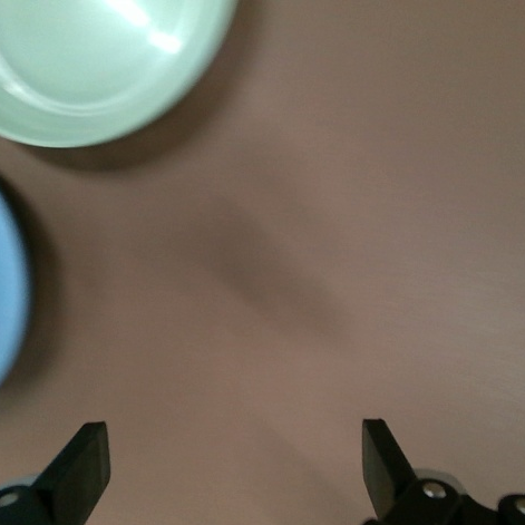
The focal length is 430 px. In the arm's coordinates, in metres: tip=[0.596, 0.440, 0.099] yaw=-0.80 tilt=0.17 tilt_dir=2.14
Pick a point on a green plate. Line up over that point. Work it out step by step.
Green plate: at (50, 73)
Going straight down, the gripper lands at: (271, 354)
Gap right in the picture ≈ -0.131 m
Gap up in the picture ≈ 0.171 m
Picture right, in the arm's axes = (cos(yaw), sin(yaw)) = (cos(-0.80), sin(-0.80)) = (0.697, -0.717)
Picture up, in the arm's axes = (-sin(yaw), cos(yaw)) = (0.717, 0.697)
Move = gap right · picture right + gap up · picture up = -0.131 · (0.697, -0.717) + 0.171 · (0.717, 0.697) = (0.031, 0.213) m
New position = tip + move = (0.596, 0.440) + (0.031, 0.213) = (0.627, 0.653) m
Length of the move = √(0.031² + 0.213²) = 0.215 m
Lined up before the move (within 0.02 m)? 0.215 ≥ 0.02, so no
